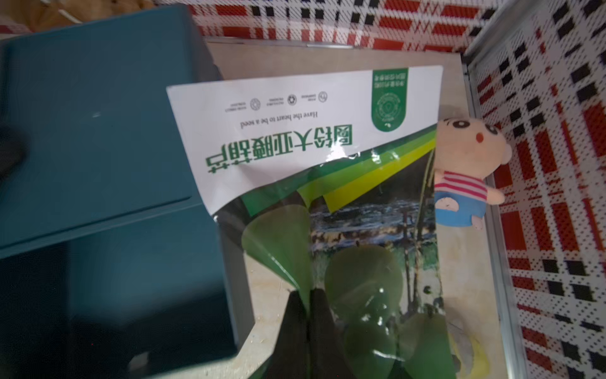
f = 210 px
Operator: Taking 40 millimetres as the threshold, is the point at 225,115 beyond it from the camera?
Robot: yep
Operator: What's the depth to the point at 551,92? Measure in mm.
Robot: 345 millimetres
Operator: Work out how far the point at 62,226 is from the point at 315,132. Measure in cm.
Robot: 22.3 centimetres
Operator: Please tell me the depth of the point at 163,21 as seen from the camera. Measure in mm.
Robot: 236 millimetres
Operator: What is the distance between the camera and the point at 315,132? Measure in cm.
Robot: 10.4 centimetres
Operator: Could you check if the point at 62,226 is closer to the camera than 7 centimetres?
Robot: nope
